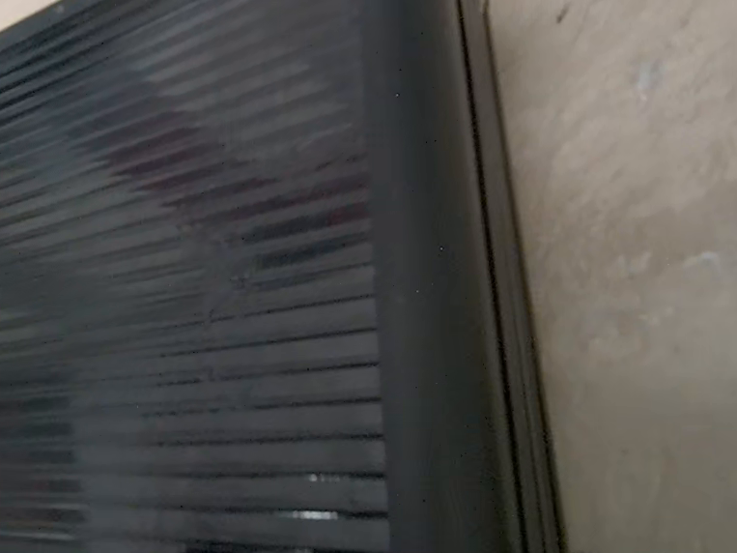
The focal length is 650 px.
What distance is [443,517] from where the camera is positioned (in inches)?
4.00

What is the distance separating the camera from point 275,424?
4.50 inches

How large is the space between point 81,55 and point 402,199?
10.7 centimetres

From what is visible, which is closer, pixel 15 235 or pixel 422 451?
pixel 422 451

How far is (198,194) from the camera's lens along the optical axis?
13.3 cm

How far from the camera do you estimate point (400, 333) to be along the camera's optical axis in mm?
109

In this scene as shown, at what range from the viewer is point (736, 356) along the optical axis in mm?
149

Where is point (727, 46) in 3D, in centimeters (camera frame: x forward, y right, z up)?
(16.2, 7.7, 4.9)

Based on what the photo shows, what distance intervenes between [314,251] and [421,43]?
0.041m

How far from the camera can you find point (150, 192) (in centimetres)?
13.8

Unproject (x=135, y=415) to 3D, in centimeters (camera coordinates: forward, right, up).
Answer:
(12.6, -4.7, -2.6)

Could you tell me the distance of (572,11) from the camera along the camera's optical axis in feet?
0.581

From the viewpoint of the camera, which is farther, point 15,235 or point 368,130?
point 15,235

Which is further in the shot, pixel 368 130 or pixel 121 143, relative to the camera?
pixel 121 143

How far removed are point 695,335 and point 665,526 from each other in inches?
1.42

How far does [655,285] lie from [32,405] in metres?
0.140

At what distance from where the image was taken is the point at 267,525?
0.111 meters

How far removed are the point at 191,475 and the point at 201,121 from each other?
0.231ft

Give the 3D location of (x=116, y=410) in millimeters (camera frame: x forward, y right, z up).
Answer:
(128, -52, -26)

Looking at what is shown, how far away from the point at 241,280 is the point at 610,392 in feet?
0.275

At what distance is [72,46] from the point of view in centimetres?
16.6
